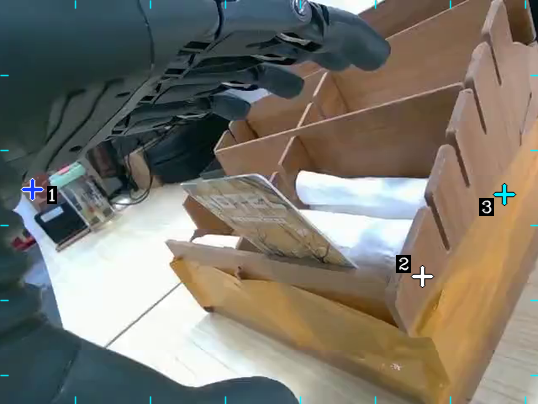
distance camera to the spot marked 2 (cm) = 11.2
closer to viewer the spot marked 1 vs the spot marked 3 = spot marked 3
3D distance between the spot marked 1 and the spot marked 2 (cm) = 138.9
